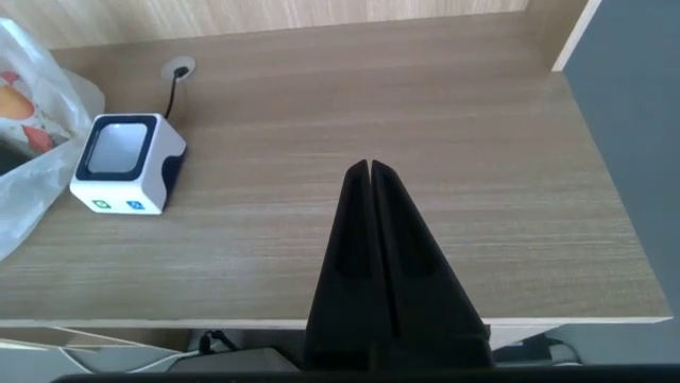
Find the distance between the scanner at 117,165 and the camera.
From where the picture was taken, the scanner at 117,165 is about 39.9 centimeters away.
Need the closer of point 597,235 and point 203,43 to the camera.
In the depth comparison of point 597,235 and point 203,43, the closer one is point 597,235.
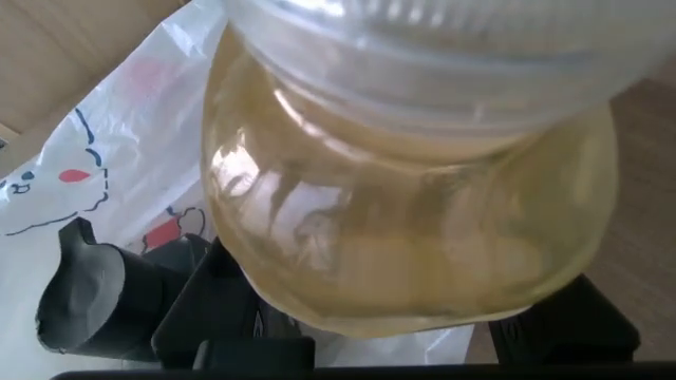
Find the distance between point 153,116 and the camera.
From where the picture was taken, point 153,116 is about 15.4 centimeters away.
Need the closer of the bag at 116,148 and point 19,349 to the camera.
In the depth comparison of the bag at 116,148 and point 19,349, the closer one is the bag at 116,148.
